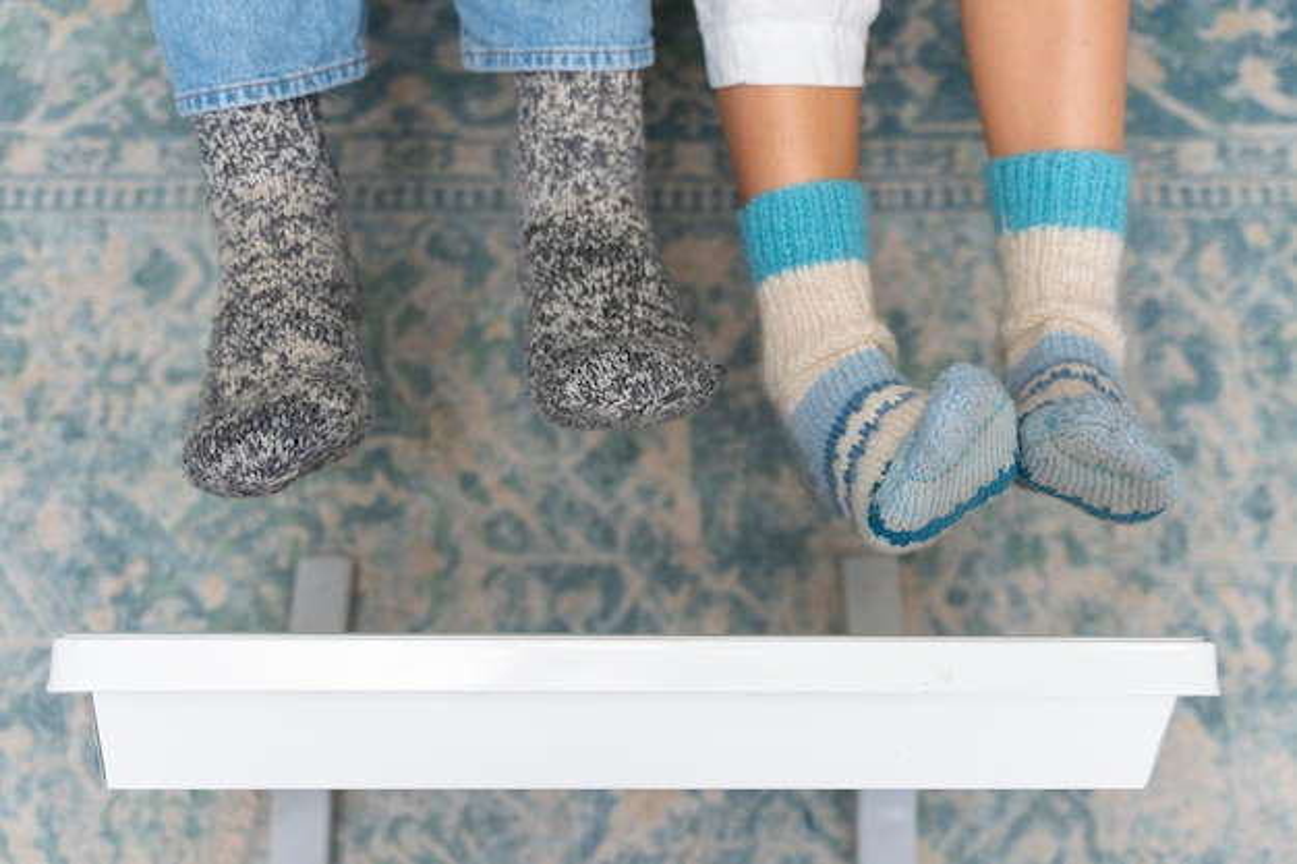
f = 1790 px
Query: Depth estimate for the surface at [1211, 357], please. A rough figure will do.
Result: Roughly 1261 mm.
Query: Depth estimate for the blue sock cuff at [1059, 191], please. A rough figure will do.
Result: Roughly 1021 mm.
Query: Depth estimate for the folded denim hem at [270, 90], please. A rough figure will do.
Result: Roughly 1019 mm.
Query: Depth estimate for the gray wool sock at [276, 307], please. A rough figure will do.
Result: Roughly 1013 mm.
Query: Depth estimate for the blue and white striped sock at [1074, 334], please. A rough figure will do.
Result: Roughly 1002 mm.
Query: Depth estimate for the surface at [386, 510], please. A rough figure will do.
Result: Roughly 1243 mm.
